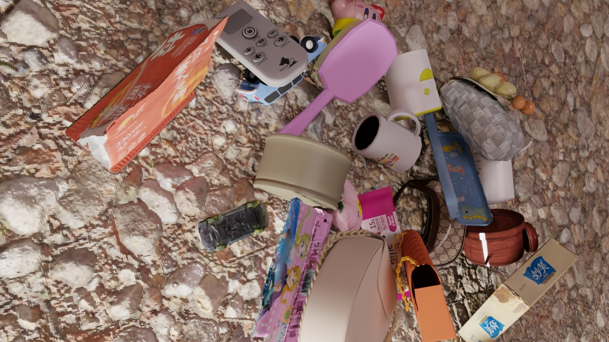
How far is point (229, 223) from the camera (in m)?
0.601
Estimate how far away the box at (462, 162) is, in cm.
76.1
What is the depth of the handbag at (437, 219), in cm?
78.3
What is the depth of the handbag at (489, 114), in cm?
78.4
